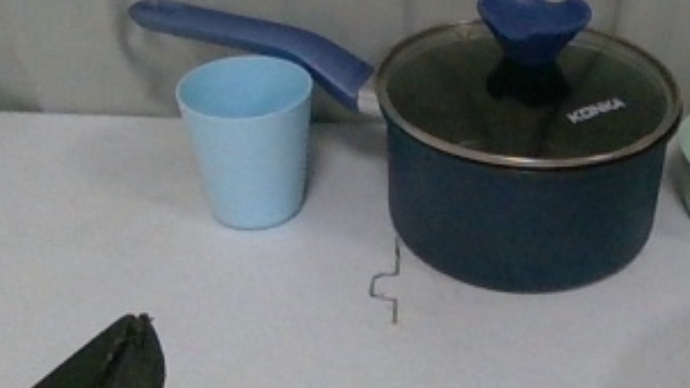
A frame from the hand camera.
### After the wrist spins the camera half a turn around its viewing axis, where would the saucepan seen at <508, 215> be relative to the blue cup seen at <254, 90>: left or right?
left

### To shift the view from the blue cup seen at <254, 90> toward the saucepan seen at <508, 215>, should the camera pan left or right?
right

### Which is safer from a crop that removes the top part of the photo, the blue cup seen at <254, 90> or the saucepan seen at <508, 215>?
the saucepan

